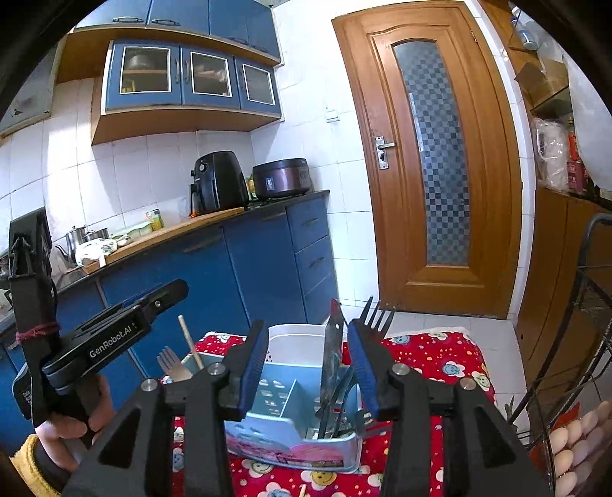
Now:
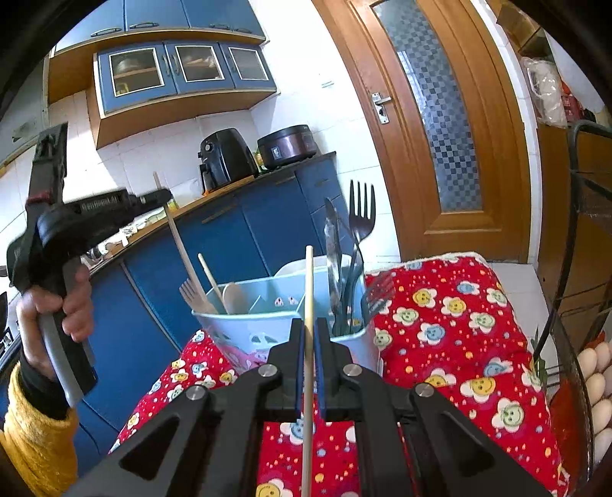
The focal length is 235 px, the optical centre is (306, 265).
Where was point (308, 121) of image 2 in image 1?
[307, 155]
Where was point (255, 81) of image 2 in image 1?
[262, 104]
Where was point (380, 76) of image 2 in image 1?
[387, 120]
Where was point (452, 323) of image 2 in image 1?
hidden
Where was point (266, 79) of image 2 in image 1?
[272, 104]
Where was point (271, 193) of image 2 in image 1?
[259, 228]
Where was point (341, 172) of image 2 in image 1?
[332, 213]
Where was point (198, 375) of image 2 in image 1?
hidden
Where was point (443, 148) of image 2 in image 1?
[439, 201]
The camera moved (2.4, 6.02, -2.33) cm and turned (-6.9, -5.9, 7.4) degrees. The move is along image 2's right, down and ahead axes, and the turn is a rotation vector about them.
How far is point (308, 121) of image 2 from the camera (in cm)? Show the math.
Same point in image 1: (307, 155)
Lens distortion: too large to triangulate
Estimated depth ≈ 127.3 cm
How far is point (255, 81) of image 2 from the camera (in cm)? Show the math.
Same point in image 1: (262, 104)
Lens distortion: too large to triangulate
Estimated depth ≈ 106.4 cm
